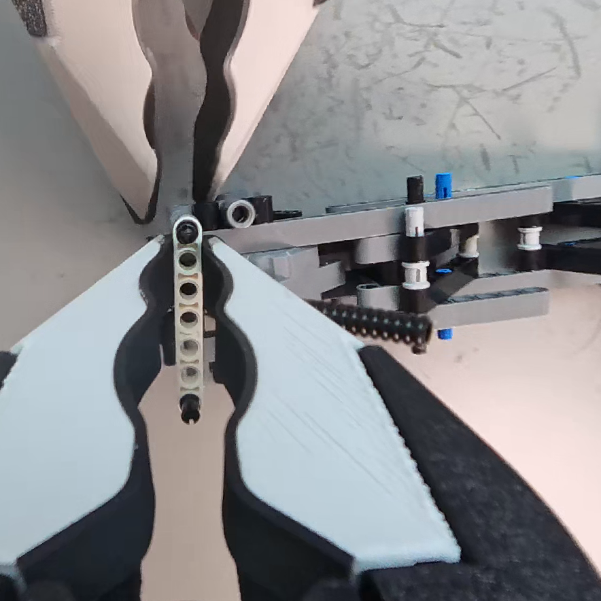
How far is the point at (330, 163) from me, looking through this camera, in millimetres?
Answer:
211 mm
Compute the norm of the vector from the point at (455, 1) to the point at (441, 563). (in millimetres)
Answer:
196 mm
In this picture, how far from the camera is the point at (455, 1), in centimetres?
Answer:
20.5 cm
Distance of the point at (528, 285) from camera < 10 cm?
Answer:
no
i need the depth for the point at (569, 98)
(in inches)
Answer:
8.7 in
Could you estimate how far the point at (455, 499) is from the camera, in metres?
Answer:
0.076 m
